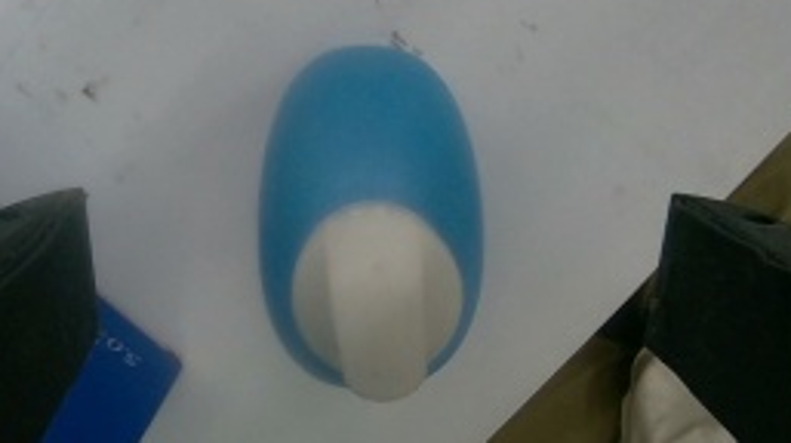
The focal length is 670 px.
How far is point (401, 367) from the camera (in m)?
0.120
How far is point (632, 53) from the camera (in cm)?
30.0
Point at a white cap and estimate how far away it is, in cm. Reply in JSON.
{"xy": [373, 281], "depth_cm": 12.2}
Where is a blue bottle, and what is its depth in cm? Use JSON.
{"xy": [370, 198], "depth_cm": 13.9}
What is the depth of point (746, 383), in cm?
7.9
